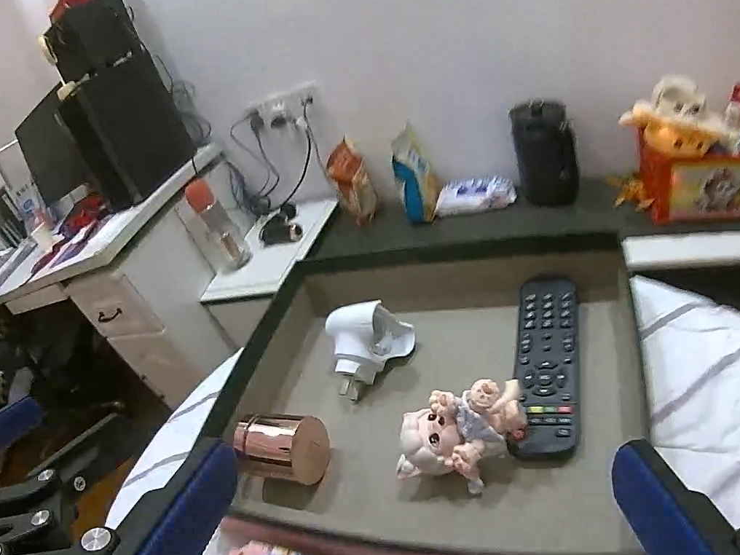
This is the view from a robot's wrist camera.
Prompt: Tell me how wide the black remote is. Roughly is fine.
Response: 4 centimeters

Prompt: Camera-wise, the orange toy bin or the black remote, which is closer?
A) the orange toy bin
B) the black remote
Response: B) the black remote

Prompt: So how far is the orange toy bin @ (711,186) from the black remote @ (545,331)?
A) 76 centimeters
B) 35 centimeters
Response: A) 76 centimeters

